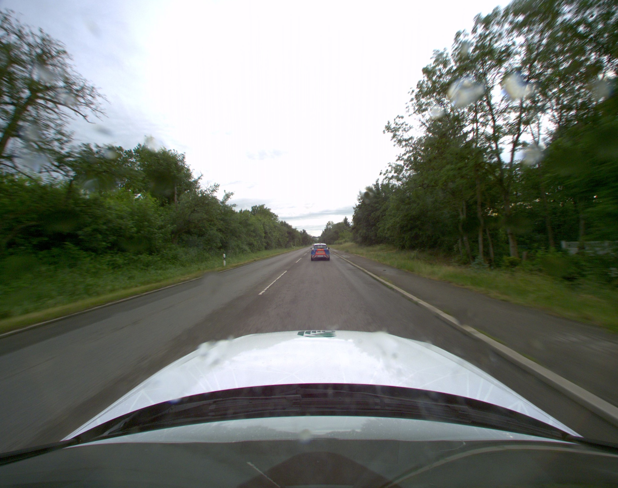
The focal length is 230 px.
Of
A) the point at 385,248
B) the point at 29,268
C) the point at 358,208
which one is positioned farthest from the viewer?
the point at 358,208

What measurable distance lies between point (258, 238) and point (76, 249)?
33.7 m

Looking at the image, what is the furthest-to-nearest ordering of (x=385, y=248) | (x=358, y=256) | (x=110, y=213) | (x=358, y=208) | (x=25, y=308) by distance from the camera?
(x=358, y=208), (x=385, y=248), (x=358, y=256), (x=110, y=213), (x=25, y=308)

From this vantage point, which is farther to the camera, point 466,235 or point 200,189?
point 200,189

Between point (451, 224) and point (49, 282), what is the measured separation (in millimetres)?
21730

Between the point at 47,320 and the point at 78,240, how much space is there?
31.3ft

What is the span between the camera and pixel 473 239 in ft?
55.5

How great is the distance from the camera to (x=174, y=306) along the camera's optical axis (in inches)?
242

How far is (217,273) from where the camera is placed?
1406cm

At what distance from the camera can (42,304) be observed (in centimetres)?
691

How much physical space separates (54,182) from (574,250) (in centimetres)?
2379

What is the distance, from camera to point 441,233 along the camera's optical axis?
19.9m

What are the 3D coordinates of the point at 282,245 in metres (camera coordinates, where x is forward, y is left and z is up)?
(65.22, 8.77, -0.73)

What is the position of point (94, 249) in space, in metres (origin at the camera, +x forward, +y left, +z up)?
(12.91, 12.25, -0.37)

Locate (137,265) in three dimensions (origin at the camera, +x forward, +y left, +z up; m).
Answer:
(13.30, 10.13, -1.28)

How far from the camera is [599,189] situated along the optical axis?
19.5ft

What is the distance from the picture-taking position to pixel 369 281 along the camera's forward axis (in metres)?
9.17

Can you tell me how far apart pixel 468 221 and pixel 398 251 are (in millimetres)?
6834

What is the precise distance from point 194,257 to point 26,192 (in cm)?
1004

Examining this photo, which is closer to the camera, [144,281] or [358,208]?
[144,281]

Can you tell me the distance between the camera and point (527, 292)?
5.62 meters

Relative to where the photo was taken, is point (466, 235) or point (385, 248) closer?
point (466, 235)

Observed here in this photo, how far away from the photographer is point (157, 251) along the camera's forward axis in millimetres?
16648
